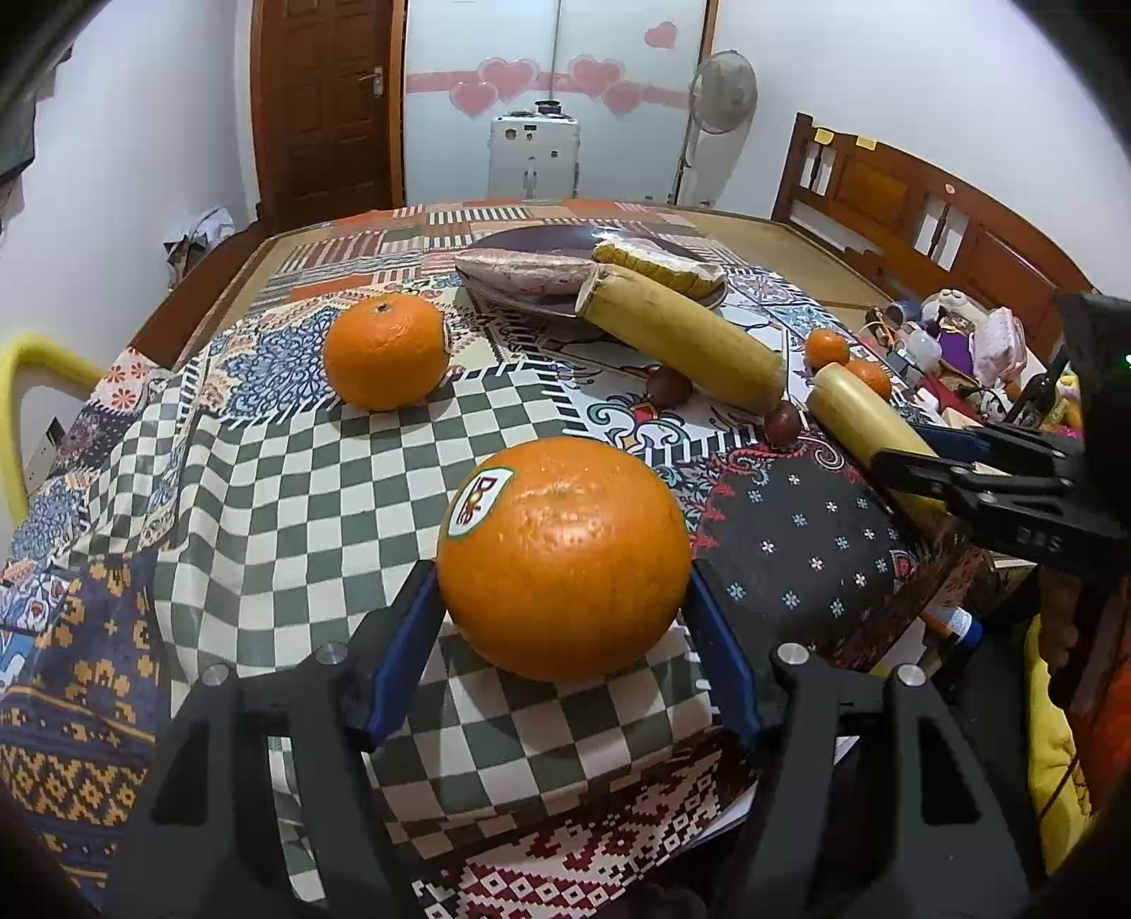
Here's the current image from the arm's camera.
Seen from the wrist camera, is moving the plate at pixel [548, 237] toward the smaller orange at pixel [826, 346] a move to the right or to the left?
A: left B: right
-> B
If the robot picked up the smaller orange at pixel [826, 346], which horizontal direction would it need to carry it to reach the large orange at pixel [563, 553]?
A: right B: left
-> B
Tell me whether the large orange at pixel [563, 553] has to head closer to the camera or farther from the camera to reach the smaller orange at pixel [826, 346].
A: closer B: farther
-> B
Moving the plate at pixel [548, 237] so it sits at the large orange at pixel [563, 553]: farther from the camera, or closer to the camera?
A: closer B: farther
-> A
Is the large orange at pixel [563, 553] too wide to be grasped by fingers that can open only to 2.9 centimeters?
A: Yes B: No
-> A
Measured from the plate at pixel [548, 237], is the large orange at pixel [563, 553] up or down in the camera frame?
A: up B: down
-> B
